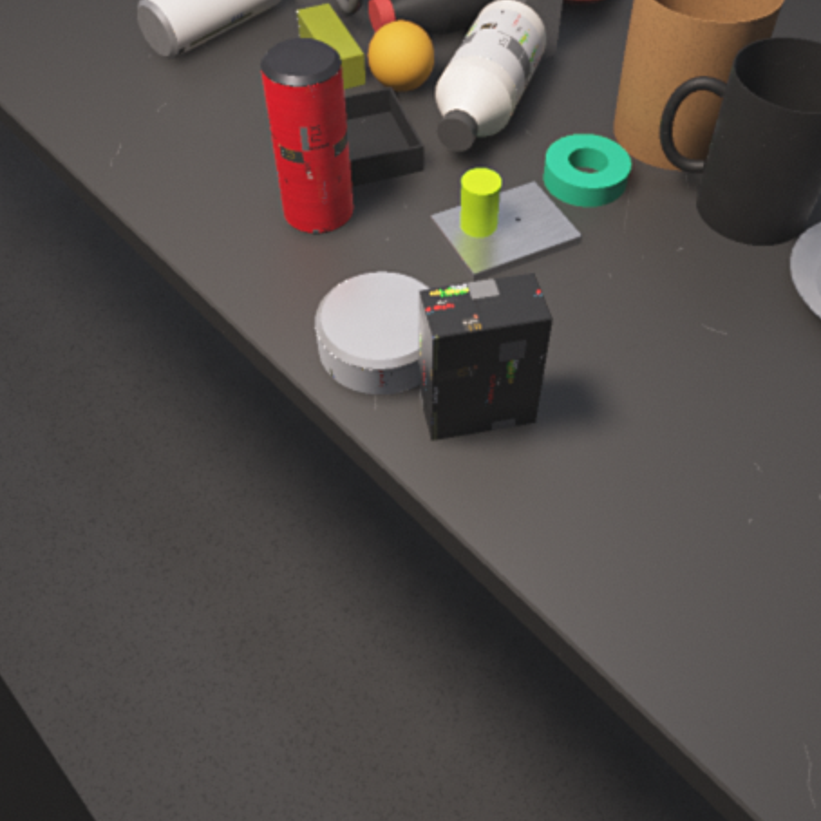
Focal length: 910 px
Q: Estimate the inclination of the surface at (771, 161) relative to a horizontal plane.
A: 89°
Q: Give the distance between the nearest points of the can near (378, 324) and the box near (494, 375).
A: 0.5 centimeters
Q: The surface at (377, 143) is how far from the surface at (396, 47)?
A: 8.2 centimeters
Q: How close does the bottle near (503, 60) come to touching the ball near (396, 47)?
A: 2.0 centimeters
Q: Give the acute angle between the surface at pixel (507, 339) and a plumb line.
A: 0°
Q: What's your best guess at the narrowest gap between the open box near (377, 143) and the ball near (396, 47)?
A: 1.1 centimeters
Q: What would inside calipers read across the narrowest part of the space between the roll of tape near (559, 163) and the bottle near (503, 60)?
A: 4.2 centimeters
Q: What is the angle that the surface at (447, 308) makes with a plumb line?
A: 90°
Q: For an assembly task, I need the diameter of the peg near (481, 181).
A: 2.8 centimeters
